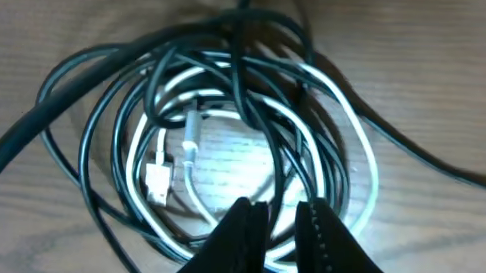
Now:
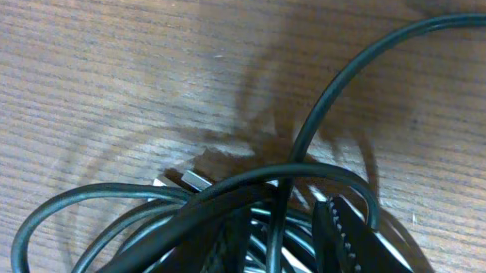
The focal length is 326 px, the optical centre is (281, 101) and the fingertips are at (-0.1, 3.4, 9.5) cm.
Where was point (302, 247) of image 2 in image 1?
[262, 81]
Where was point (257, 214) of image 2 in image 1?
[218, 57]
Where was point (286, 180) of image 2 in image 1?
[238, 23]
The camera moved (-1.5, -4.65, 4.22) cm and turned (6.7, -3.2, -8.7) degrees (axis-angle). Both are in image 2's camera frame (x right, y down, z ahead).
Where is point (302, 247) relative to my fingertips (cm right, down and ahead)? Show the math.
Same point in image 1: (262, 81)
Lens distortion: small
Corrected for the turn = (262, 81) rotated by (-6.7, 3.2, 8.7) degrees = (281, 118)
Parallax in y = 118 − 247 = -129 px
Pixels from centre = 118 − 101 = 17 px
Depth = (focal length × move down − pixels from centre × move ahead) / parallax = (326 × (-4.65) − 17 × 4.22) / (-129) = (-1515.9 − 71.74) / (-129) = -1587.64 / (-129) = 12.3 cm
Right of the camera = (x − centre x) × depth / focal length = (302 − 281) × 12.3 / 326 = 0.8 cm
Down from the camera = (y − centre y) × depth / focal length = (247 − 101) × 12.3 / 326 = 5.5 cm
From the fingertips = (right, down, depth) − fingertips = (0.8, 5.5, 12.3) − (-0.1, 3.4, 9.5) = (0.9, 2.1, 2.8) cm
Between the fingers? no
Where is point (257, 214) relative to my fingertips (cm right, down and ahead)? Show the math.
Same point in image 1: (218, 57)
Lens distortion: small
Corrected for the turn = (218, 57) rotated by (-6.7, 3.2, 8.7) degrees = (242, 88)
Parallax in y = 88 − 214 = -126 px
Pixels from centre = 88 − 101 = -13 px
Depth = (focal length × move down − pixels from centre × move ahead) / parallax = (326 × (-4.65) − (-13) × 4.22) / (-126) = (-1515.9 − (-54.86)) / (-126) = -1461.04 / (-126) = 11.6 cm
Right of the camera = (x − centre x) × depth / focal length = (257 − 281) × 11.6 / 326 = -0.9 cm
Down from the camera = (y − centre y) × depth / focal length = (214 − 101) × 11.6 / 326 = 4.0 cm
From the fingertips = (right, down, depth) − fingertips = (-0.9, 4.0, 11.6) − (-0.1, 3.4, 9.5) = (-0.8, 0.6, 2.1) cm
Between the fingers? no
